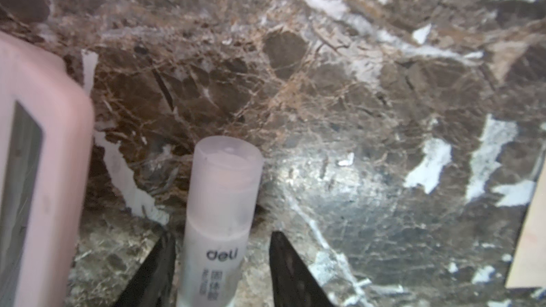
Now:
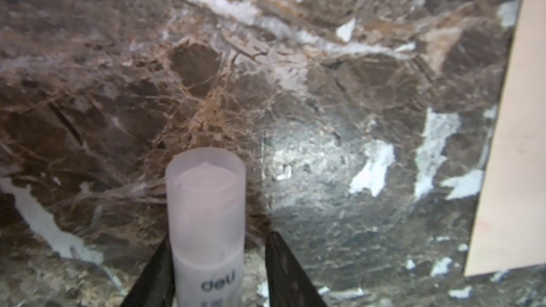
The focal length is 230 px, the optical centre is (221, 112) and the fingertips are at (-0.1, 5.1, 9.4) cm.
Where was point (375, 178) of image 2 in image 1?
[429, 175]
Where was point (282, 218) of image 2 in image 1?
[337, 203]
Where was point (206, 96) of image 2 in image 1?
[288, 79]
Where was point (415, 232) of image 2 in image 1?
[462, 235]
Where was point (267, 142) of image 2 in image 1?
[335, 128]
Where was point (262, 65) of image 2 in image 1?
[342, 56]
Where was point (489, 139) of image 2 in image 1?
[543, 151]
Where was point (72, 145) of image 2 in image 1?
[164, 110]
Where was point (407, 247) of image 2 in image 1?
[452, 249]
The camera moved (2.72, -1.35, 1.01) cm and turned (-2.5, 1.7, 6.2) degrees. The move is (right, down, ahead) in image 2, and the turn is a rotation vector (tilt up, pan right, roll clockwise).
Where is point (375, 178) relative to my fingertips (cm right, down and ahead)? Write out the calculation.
Same point in image 1: (429, 175)
Lens distortion: small
With the camera's turn undone = (429, 175) rotated by (2.5, -1.7, -6.2) degrees = (420, 141)
Shift in x = 420 - 375 = 45 px
Pixels from centre = 420 - 221 = 199 px
Depth = (focal length * move right - pixels from centre * move ahead) / shift = (230 * 2.72 - 199 * 1.01) / 45 = (625.6 - 200.99) / 45 = 424.61 / 45 = 9.4 cm
Right of the camera ~ 6.3 cm
Down from the camera ~ 2.5 cm
Offset = (right, down, depth) - fingertips = (6.3, 2.5, 9.4) - (-0.1, 5.1, 9.4) = (6.4, -2.6, 0.0) cm
Is that point where the fingertips would close? no
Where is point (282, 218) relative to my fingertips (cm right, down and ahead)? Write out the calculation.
Same point in image 1: (337, 203)
Lens distortion: small
With the camera's turn undone = (337, 203) rotated by (2.5, -1.7, -6.2) degrees = (335, 178)
Shift in x = 335 - 282 = 53 px
Pixels from centre = 335 - 221 = 114 px
Depth = (focal length * move right - pixels from centre * move ahead) / shift = (230 * 2.72 - 114 * 1.01) / 53 = (625.6 - 115.14) / 53 = 510.46 / 53 = 9.6 cm
Right of the camera ~ 2.5 cm
Down from the camera ~ 4.1 cm
Offset = (right, down, depth) - fingertips = (2.5, 4.1, 9.6) - (-0.1, 5.1, 9.4) = (2.6, -1.0, 0.2) cm
Is that point where the fingertips would close? maybe
